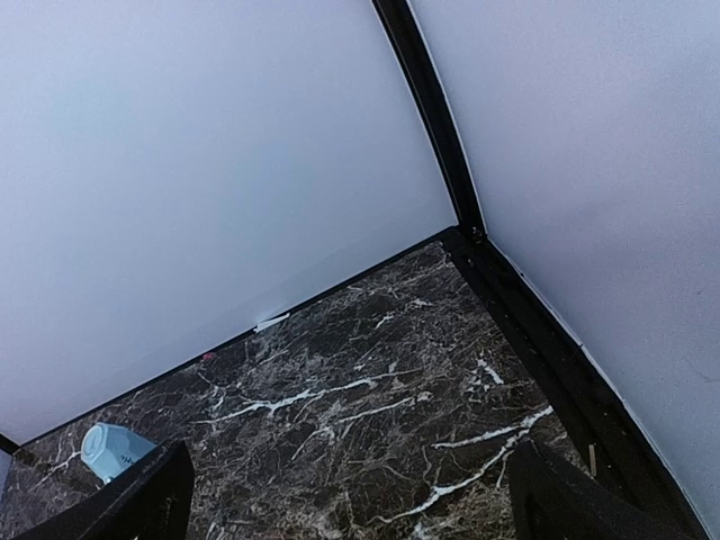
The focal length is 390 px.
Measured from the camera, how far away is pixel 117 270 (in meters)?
0.491

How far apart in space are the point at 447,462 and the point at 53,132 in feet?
1.896

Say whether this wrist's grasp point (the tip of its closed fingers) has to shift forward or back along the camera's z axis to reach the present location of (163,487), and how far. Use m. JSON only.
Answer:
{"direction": "back", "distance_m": 0.019}

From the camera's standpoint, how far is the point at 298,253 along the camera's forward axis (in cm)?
54.1

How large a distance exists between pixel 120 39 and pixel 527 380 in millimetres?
564

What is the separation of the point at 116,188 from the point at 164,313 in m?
0.212

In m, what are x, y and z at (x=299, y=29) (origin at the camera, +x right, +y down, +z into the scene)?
(-0.056, -0.271, 0.374)

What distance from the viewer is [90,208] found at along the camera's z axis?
0.431m

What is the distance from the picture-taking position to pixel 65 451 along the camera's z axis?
1.820ft

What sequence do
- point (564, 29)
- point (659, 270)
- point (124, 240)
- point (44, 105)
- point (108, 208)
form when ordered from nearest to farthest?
point (564, 29) < point (659, 270) < point (44, 105) < point (108, 208) < point (124, 240)

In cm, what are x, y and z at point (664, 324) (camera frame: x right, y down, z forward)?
(21.5, 3.7, 20.1)

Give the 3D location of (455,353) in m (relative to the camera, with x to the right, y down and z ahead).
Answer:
(0.113, 0.089, 0.396)

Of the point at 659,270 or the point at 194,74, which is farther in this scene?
the point at 194,74

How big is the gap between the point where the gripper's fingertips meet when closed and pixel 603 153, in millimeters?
227

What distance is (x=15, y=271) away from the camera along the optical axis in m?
0.445

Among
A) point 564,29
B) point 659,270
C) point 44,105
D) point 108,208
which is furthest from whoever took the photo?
point 108,208

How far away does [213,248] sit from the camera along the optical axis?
19.99 inches

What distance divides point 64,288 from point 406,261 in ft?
1.719

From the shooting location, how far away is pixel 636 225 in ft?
0.646

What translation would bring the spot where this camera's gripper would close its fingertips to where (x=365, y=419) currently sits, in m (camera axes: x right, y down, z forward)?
(0.016, 0.104, 0.293)

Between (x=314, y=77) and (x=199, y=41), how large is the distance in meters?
0.141

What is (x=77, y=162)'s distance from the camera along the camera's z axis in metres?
0.393

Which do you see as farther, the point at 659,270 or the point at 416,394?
the point at 416,394

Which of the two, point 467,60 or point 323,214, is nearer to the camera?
point 467,60

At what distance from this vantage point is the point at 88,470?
1.621 ft

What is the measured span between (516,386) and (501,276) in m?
0.169

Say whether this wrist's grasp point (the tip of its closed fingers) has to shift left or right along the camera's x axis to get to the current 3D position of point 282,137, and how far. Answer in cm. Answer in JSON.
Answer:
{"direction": "left", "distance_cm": 8.1}
